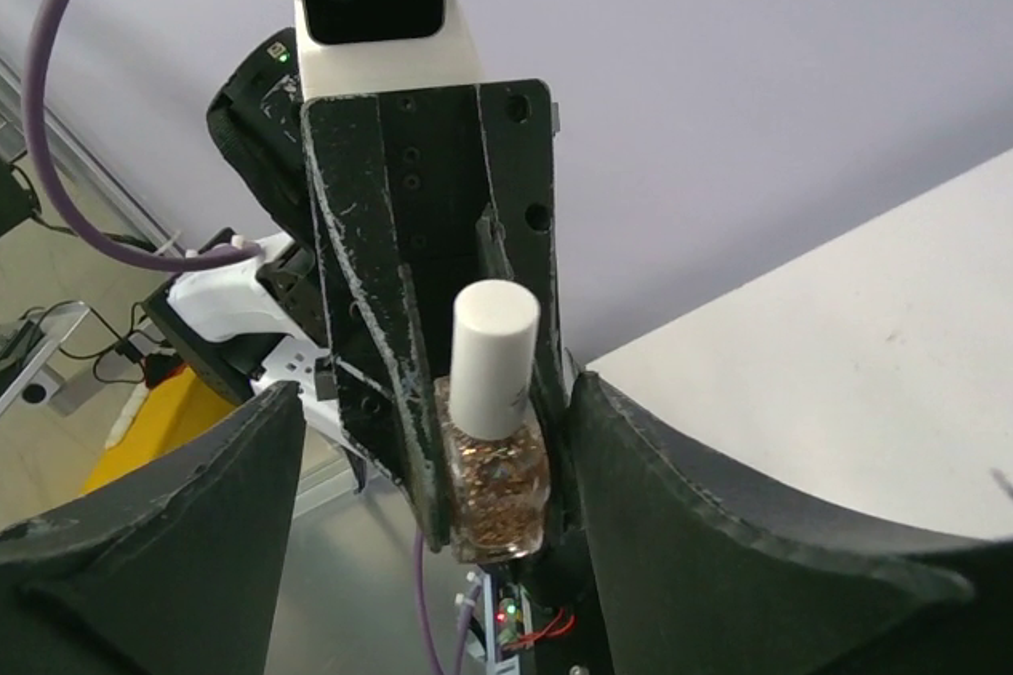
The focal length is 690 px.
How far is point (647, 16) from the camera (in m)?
0.635
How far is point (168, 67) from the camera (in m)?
0.648
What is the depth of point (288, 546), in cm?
84.0
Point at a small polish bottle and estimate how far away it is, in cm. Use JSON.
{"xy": [492, 434], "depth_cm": 14.0}
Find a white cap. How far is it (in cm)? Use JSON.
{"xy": [496, 311], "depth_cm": 12.7}
